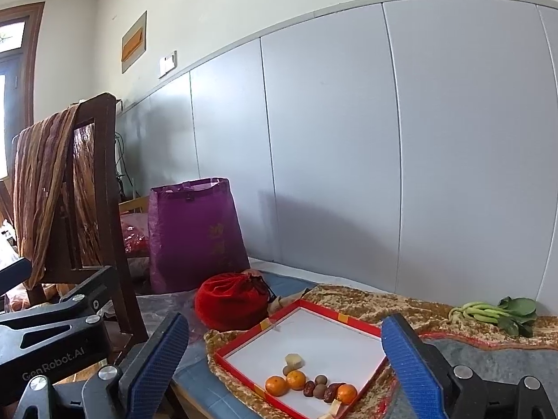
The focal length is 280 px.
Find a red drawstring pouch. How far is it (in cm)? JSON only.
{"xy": [230, 300], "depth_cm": 58.8}
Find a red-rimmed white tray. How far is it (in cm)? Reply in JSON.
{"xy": [339, 347], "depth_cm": 53.0}
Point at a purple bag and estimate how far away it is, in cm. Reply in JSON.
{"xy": [195, 232], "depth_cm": 65.1}
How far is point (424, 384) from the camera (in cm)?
7.9
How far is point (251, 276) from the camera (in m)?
0.646
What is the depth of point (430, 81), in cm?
47.0
